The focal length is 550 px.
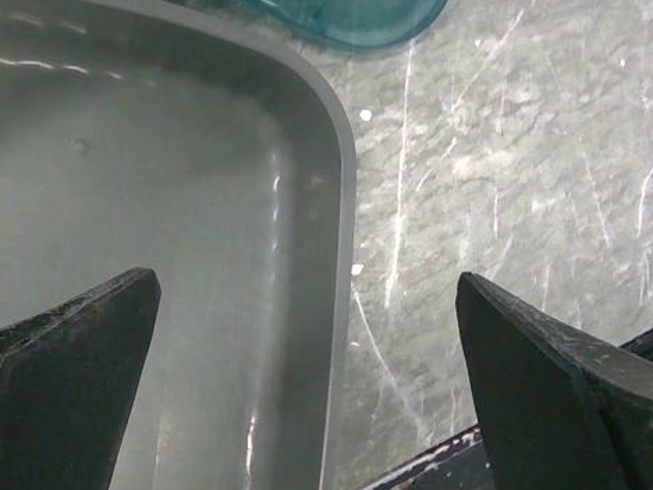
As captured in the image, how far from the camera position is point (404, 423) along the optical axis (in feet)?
1.182

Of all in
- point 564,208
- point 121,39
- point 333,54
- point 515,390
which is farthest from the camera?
point 564,208

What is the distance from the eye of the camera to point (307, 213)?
0.301m

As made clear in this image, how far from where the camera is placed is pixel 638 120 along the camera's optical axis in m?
0.416

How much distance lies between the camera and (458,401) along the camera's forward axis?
374 mm

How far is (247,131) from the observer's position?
0.305 meters

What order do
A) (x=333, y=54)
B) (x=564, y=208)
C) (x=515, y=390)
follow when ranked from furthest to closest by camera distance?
1. (x=564, y=208)
2. (x=333, y=54)
3. (x=515, y=390)

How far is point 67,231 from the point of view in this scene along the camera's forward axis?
0.276 metres

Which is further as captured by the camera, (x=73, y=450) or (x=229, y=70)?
(x=229, y=70)

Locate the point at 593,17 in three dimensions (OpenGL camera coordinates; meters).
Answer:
(0.198, 0.168, -0.392)

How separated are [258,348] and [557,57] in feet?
0.949

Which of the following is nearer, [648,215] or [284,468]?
[284,468]

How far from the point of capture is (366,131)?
1.091 feet

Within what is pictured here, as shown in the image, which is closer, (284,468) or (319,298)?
(319,298)

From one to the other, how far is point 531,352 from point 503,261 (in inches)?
11.73

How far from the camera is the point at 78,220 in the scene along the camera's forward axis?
277 millimetres

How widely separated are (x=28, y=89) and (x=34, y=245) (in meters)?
0.077

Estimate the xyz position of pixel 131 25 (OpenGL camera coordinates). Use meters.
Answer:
(-0.086, 0.097, -0.235)

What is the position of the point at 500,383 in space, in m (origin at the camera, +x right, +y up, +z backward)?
(0.035, -0.028, -0.111)

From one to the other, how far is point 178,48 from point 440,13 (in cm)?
18.0

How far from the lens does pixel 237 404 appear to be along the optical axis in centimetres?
31.7

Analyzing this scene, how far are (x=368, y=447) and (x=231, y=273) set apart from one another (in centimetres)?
14.4

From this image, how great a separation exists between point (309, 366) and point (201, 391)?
0.067 metres
